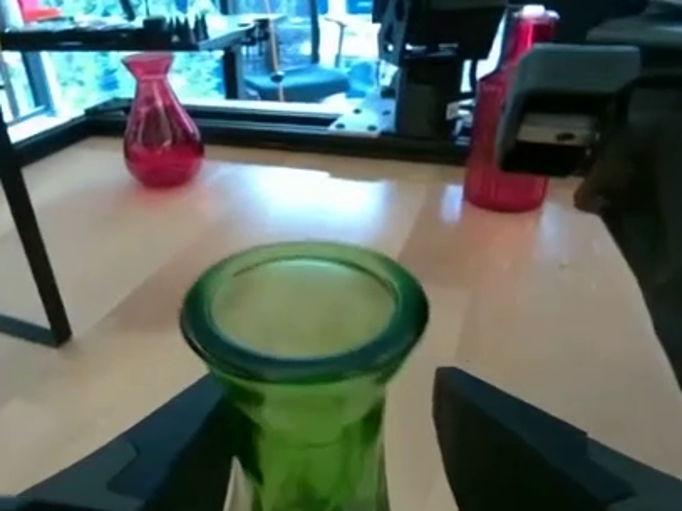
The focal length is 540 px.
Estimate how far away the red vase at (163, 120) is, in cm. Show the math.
True span ≈ 10.5 cm
Edge pixels: (162, 52), (164, 186)
Span in pixels = √((164 − 162)² + (186 − 52)²) = 134 px
Depth = focal length × true span / span in pixels = 540 × 10.5 / 134 = 42.3 cm
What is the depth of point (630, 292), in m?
0.30
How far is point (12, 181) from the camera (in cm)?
23.4
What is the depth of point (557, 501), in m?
0.07
